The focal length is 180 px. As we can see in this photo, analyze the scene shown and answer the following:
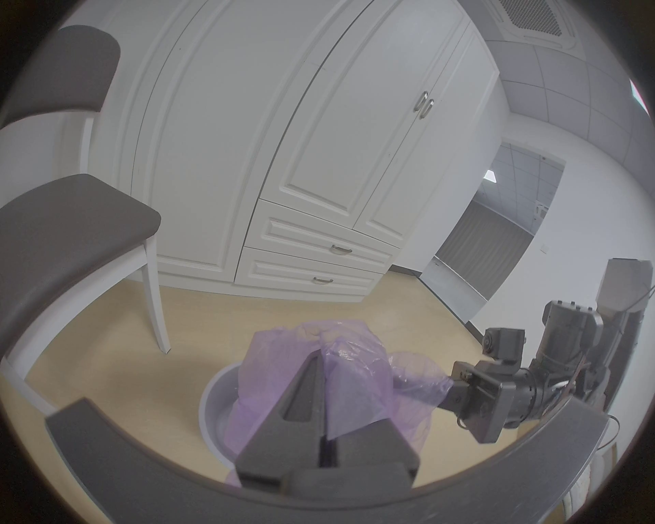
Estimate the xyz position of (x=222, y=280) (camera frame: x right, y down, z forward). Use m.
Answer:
(-0.414, 0.069, 0.639)

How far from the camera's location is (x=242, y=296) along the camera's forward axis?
0.74 meters

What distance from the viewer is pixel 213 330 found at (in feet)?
1.77

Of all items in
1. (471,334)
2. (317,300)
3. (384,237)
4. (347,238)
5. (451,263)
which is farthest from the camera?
(451,263)

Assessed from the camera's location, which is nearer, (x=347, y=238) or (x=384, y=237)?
(x=347, y=238)

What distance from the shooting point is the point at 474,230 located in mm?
5517

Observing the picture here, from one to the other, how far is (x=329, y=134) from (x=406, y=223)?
584mm

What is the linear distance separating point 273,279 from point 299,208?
326 millimetres

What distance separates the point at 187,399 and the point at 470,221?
27.043ft

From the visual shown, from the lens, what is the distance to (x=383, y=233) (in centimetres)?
83.2

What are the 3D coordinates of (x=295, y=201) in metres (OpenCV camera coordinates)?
(-0.106, -0.208, 0.574)

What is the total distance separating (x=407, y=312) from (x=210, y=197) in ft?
4.91

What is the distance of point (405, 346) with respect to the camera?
979 millimetres

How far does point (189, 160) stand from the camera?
0.36m

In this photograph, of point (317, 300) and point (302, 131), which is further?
point (317, 300)

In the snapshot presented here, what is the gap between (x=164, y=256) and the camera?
48.2 cm

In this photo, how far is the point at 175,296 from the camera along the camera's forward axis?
1.806 ft

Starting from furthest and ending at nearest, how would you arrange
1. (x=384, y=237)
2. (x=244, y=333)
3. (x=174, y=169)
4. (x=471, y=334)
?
(x=471, y=334)
(x=384, y=237)
(x=244, y=333)
(x=174, y=169)

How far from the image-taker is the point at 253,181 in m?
0.48

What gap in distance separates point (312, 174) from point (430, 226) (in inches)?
73.80

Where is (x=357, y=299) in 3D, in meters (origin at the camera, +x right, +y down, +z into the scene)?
(0.195, 0.231, 1.116)

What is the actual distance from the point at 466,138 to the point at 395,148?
52.3 cm

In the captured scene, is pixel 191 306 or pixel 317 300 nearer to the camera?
pixel 191 306
